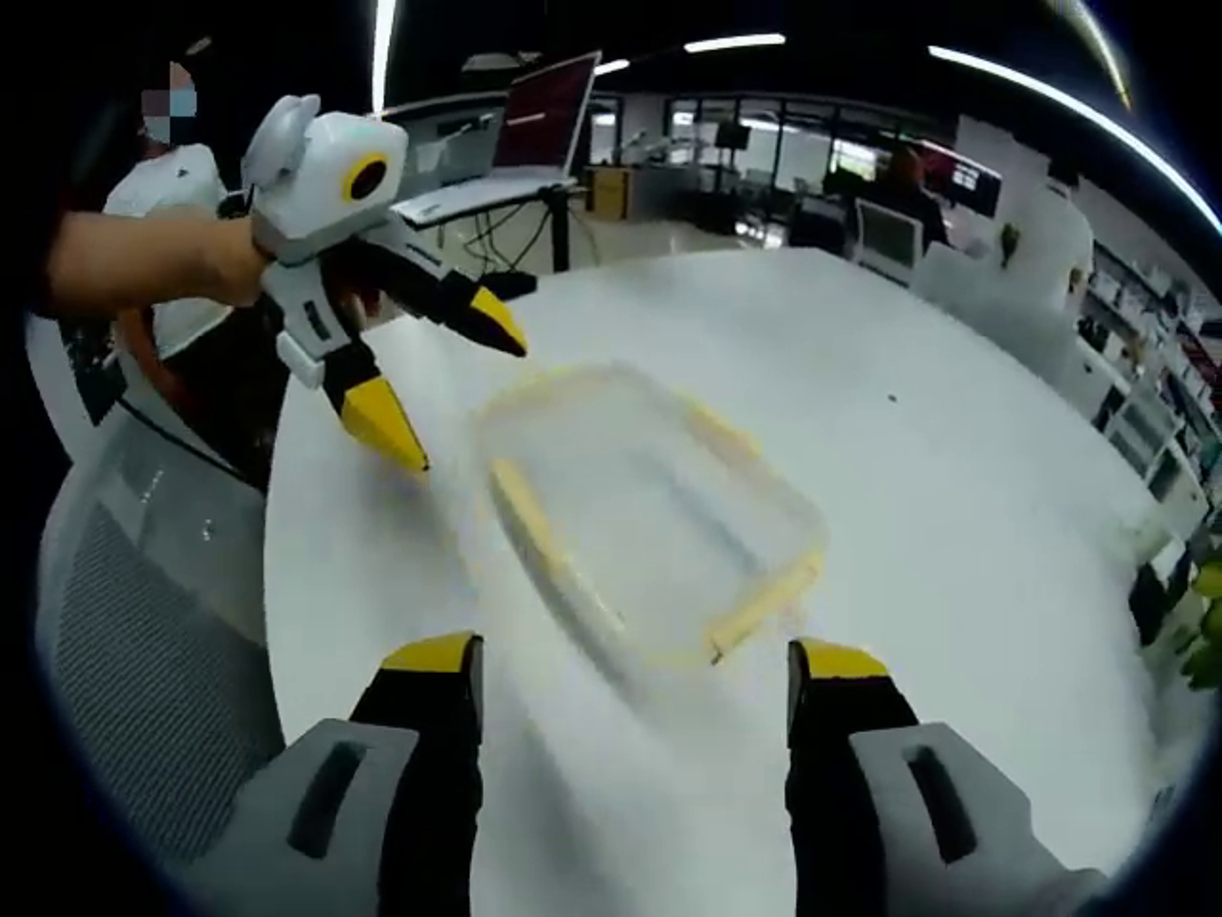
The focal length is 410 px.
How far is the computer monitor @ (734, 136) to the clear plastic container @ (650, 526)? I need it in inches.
203.7 inches
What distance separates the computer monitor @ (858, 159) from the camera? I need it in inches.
126.6 inches
